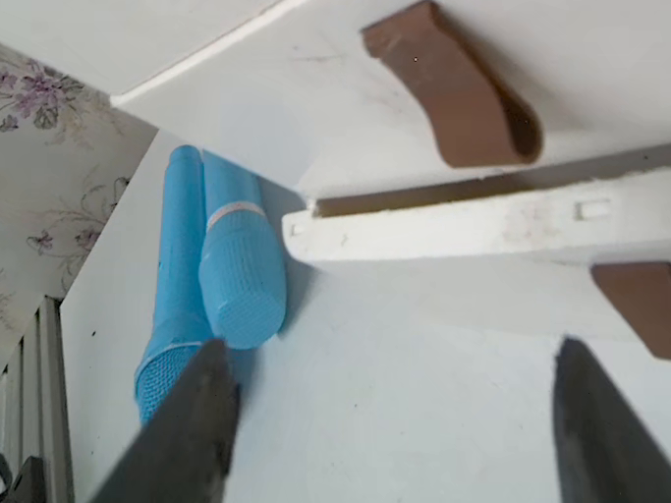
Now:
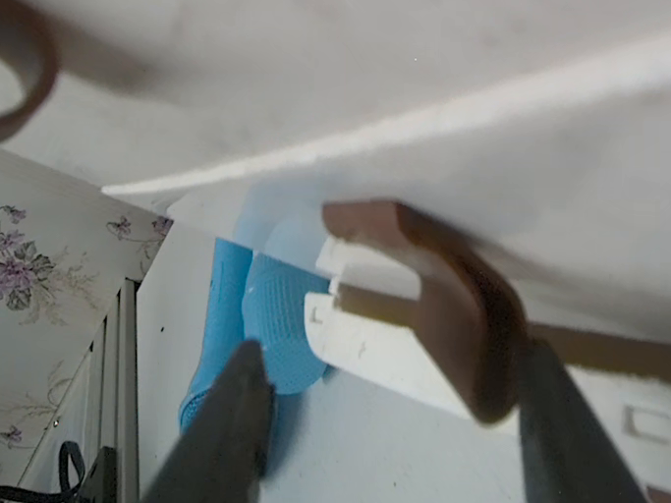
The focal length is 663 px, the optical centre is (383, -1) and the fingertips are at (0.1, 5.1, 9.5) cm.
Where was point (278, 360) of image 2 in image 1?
[237, 317]
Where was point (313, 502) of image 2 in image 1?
[275, 442]
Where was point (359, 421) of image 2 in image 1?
[318, 362]
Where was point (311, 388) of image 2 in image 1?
[267, 344]
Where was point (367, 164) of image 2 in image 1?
out of view
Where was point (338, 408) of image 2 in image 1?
[296, 356]
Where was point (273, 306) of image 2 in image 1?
[233, 261]
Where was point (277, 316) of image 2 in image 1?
[238, 270]
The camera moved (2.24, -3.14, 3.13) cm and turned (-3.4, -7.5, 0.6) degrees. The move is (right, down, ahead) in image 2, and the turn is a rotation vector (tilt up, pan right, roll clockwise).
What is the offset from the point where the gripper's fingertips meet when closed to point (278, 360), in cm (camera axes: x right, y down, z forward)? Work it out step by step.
In image 1: (237, 317)
Lens distortion: small
With the camera's turn undone = (237, 317) rotated by (3.4, 7.5, -0.6) degrees = (331, 265)
Disparity in y = 265 - 360 = -95 px
Pixels from centre = 265 - (-1) = 266 px
Depth = (focal length × move down - pixels from centre × move ahead) / disparity = (663 × (-3.14) - 266 × 3.13) / (-95) = (-2081.82 - 832.58) / (-95) = -2914.4 / (-95) = 30.7 cm
Right of the camera ≈ -4.9 cm
Down from the camera ≈ 15.7 cm
From the fingertips = (right, down, depth) - fingertips = (-4.9, 15.7, 30.7) - (0.1, 5.1, 9.5) = (-5.0, 10.6, 21.2) cm
Between the fingers? no
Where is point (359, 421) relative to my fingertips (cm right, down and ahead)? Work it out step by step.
In image 1: (318, 362)
Lens distortion: small
With the camera's turn undone = (318, 362) rotated by (3.4, 7.5, -0.6) degrees = (409, 311)
Disparity in y = 311 - 421 = -110 px
Pixels from centre = 311 - (-1) = 312 px
Depth = (focal length × move down - pixels from centre × move ahead) / disparity = (663 × (-3.14) - 312 × 3.13) / (-110) = (-2081.82 - 976.56) / (-110) = -3058.38 / (-110) = 27.8 cm
Right of the camera ≈ -1.0 cm
Down from the camera ≈ 16.6 cm
From the fingertips = (right, down, depth) - fingertips = (-1.0, 16.6, 27.8) - (0.1, 5.1, 9.5) = (-1.1, 11.5, 18.3) cm
Between the fingers? no
